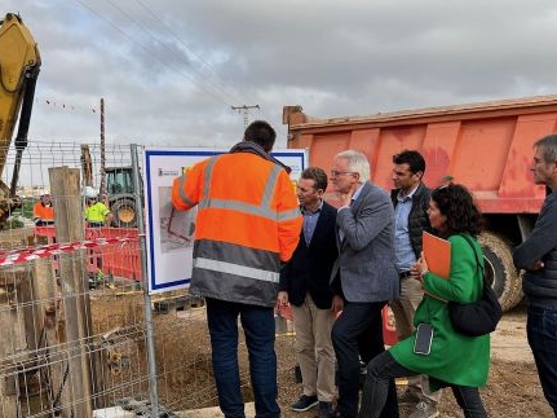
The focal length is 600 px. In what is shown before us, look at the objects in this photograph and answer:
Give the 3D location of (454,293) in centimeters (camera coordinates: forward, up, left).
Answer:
(314, -44, -91)

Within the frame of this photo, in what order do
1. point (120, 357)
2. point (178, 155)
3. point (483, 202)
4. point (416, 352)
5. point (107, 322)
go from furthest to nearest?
point (483, 202)
point (107, 322)
point (120, 357)
point (178, 155)
point (416, 352)

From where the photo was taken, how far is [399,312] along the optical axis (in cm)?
437

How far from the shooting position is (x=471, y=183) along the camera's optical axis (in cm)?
802

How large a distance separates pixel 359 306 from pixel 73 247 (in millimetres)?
1935

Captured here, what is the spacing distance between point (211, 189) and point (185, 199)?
0.26 metres

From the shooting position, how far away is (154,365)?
403cm

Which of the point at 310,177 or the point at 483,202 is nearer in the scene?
the point at 310,177

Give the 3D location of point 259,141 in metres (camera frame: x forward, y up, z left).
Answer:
(3.63, 0.40, 0.12)

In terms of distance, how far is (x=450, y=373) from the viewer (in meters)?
3.26

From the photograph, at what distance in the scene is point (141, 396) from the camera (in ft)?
15.0

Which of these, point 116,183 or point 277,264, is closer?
point 277,264

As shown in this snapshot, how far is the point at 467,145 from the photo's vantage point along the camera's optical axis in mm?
8061

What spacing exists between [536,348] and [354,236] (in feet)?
3.85

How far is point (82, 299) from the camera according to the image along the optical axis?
4250mm

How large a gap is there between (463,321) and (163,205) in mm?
2018

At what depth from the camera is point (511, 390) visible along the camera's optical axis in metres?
5.13

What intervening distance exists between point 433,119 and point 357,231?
5094mm

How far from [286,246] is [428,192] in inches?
46.1

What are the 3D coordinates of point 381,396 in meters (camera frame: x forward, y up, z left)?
(3.38, -1.06, -0.58)

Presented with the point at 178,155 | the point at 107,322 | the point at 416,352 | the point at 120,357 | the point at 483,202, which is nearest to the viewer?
the point at 416,352

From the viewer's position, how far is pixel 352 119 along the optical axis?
29.2ft

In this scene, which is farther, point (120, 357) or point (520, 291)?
point (520, 291)
